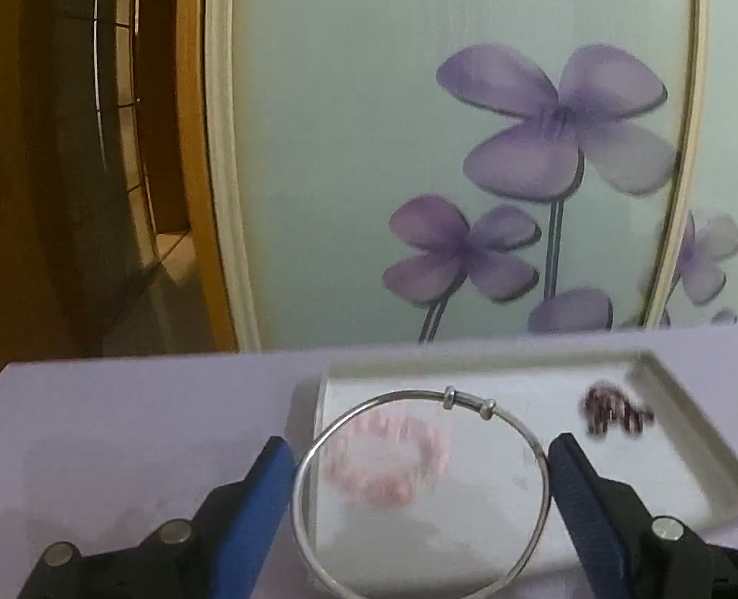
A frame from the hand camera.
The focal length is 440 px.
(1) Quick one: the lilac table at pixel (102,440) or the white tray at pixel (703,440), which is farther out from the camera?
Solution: the lilac table
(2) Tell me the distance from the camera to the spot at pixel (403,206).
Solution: 0.699 metres
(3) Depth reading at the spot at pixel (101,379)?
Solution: 0.382 metres
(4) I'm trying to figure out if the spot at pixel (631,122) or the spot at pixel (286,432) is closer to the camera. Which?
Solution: the spot at pixel (286,432)
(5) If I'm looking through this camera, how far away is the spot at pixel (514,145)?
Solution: 0.656 metres
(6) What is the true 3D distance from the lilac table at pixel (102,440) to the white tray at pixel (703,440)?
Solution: 0.488 metres
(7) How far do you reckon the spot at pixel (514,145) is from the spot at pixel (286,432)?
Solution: 0.567 metres
